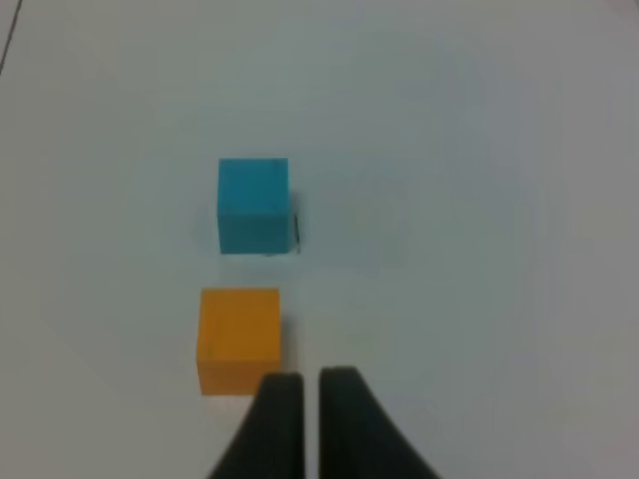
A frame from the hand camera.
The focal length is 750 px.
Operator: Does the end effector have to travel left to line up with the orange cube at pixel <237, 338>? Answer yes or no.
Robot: Yes
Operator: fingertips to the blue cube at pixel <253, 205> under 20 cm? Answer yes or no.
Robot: No
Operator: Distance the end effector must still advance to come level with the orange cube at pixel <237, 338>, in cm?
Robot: The orange cube at pixel <237, 338> is 21.6 cm ahead.
